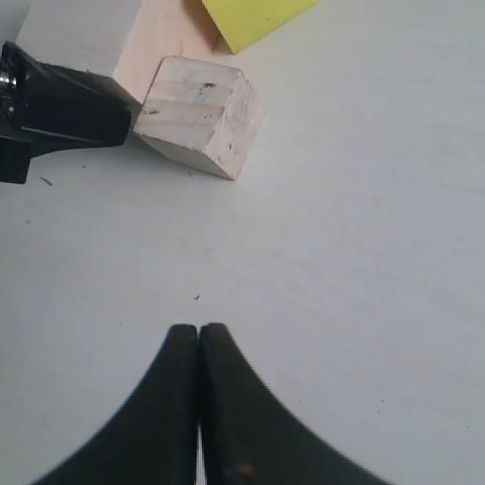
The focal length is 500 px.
Prompt: how far sideways is the small cube seen at column 201, row 116 from the tool tip
Answer in cm. Number only. Use signs: + is left.
Response: -0.5

Prompt: how far sideways is the yellow cube seen at column 245, row 20 from the tool tip
Answer in cm. Number only. Count left as positive.
Response: -3.3

Prompt: How far forward is the yellow cube seen at column 245, row 20, measured from the fingertips along where the gripper points, in cm? Number only.
Response: 22.9

Prompt: If the gripper moves 10 cm in the direction it points, is it still short of the small cube seen at column 201, row 116, or not? Reply YES or NO.
Response: YES

